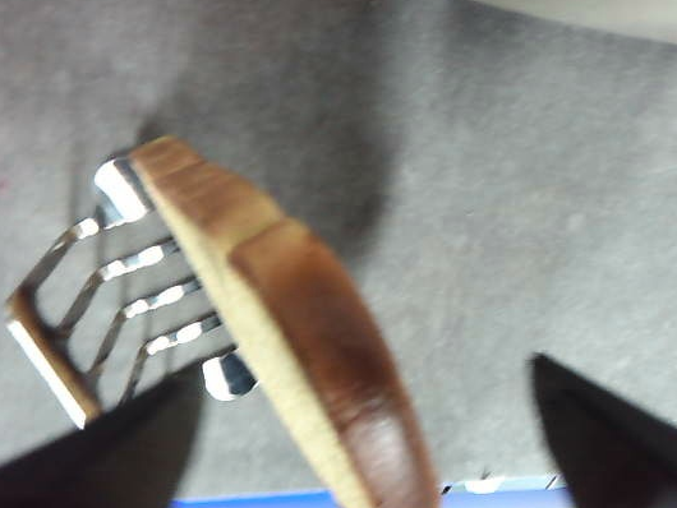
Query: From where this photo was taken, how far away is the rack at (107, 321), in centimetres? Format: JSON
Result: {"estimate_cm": 24.6}
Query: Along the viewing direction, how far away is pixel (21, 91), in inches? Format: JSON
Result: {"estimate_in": 8.3}
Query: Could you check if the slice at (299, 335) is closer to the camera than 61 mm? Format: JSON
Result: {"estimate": false}
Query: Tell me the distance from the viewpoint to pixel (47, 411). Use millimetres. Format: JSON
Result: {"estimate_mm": 252}
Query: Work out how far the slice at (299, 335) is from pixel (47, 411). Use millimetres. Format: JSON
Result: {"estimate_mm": 196}
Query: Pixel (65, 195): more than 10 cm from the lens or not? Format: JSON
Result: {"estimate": true}
